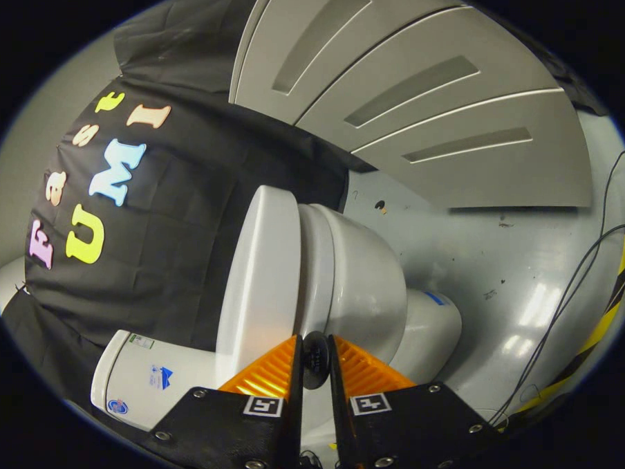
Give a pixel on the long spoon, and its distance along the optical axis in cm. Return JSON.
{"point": null, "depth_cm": null}

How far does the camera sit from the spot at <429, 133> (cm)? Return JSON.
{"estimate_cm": 23.5}

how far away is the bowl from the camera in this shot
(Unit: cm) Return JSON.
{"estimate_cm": 17.5}

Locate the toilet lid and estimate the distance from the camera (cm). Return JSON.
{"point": [258, 276], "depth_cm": 14.7}

